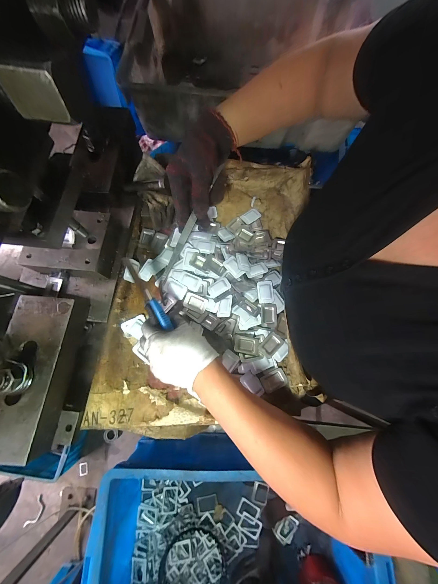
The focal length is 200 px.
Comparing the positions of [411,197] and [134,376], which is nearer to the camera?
[411,197]

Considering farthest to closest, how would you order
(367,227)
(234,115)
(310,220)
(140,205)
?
(140,205), (234,115), (310,220), (367,227)

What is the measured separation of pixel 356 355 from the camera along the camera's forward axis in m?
0.200

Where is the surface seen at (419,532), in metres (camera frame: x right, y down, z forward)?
(0.154, 0.185, 0.159)

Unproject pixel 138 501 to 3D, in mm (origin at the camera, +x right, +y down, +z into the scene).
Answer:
(-192, 497, 488)

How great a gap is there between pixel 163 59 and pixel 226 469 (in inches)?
43.78

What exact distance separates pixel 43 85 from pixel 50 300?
0.885ft

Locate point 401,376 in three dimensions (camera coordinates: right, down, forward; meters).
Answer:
(0.152, 0.071, 0.169)

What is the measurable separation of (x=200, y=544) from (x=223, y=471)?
264 millimetres

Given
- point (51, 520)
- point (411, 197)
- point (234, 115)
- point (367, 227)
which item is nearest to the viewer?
point (411, 197)

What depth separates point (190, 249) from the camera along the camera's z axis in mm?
363

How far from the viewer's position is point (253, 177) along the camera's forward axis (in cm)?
41.3

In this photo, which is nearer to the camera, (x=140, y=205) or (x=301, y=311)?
(x=301, y=311)

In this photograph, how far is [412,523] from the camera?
0.529 feet

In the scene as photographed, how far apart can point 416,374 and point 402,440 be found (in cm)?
7.0

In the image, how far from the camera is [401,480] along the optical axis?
0.557 ft

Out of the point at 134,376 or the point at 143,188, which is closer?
the point at 134,376

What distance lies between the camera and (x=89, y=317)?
32.7cm

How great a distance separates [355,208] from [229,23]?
75.6 centimetres

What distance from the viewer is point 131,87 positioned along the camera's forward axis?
1.370 ft

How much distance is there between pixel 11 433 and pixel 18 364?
0.080m

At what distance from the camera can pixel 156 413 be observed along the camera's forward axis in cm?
30.7

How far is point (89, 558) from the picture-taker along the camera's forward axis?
0.349m
